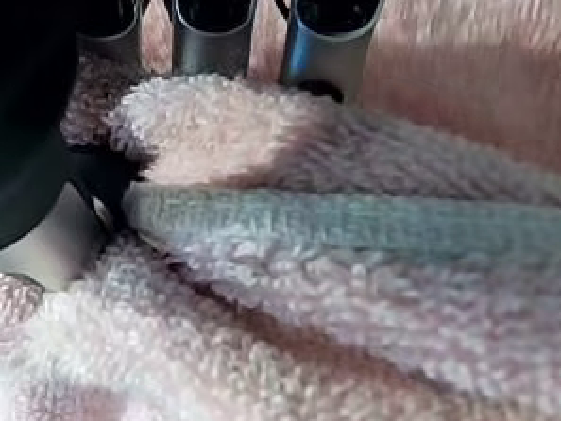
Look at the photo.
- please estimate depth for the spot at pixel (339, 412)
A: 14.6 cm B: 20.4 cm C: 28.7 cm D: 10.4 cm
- D: 10.4 cm
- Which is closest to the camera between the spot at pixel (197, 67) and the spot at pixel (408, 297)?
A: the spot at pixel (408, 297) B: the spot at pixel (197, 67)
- A: the spot at pixel (408, 297)
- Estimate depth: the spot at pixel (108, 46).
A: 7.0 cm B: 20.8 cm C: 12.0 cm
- C: 12.0 cm
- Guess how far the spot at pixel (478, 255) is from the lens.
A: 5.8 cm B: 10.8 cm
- B: 10.8 cm
